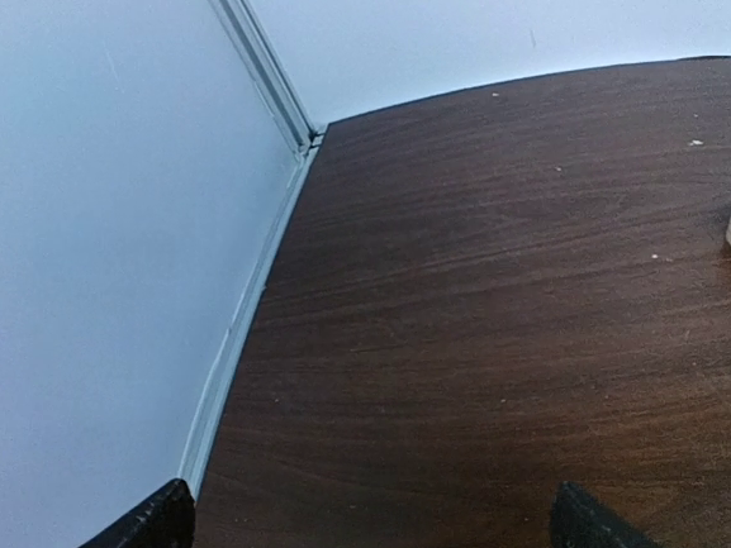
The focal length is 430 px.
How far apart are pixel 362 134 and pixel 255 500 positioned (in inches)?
14.67

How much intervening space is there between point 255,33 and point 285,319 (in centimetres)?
35.9

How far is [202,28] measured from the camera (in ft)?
1.235

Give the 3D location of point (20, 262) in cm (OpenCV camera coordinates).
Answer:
(-19.1, -0.8, 18.4)

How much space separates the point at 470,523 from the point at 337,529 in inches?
2.52

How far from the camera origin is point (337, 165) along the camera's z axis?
0.419m

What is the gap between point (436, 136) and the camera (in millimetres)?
391

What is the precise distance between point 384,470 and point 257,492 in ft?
0.240

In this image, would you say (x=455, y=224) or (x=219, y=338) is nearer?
(x=455, y=224)

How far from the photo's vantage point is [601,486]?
0.491 ft

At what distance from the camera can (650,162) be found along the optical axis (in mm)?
268

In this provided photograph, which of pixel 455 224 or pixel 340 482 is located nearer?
pixel 340 482

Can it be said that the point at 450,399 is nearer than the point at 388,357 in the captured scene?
Yes

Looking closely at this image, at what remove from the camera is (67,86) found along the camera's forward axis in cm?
22.5

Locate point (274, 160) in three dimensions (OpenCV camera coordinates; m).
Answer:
(-0.104, -0.130, 0.469)

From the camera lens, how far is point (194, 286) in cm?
31.3

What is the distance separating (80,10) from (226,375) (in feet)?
0.978

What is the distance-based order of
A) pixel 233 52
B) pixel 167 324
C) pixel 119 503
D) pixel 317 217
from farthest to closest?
pixel 233 52 > pixel 317 217 > pixel 167 324 > pixel 119 503

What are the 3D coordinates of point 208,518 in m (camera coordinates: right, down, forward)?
(-0.090, 0.138, 0.205)

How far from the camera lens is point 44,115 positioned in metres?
0.207

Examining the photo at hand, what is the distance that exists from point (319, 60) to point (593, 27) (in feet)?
1.081

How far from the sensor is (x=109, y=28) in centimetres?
26.0

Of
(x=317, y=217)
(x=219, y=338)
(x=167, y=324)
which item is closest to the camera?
(x=167, y=324)
